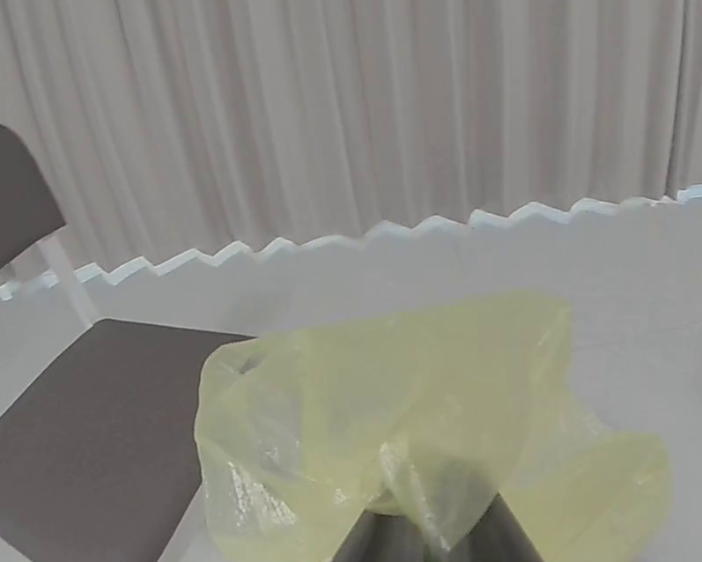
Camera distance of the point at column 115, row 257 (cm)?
180.9 cm

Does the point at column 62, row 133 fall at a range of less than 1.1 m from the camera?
Nope

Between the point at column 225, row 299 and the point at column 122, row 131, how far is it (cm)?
69.7 cm

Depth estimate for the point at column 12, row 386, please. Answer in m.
1.324 m

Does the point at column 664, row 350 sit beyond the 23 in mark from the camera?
Yep

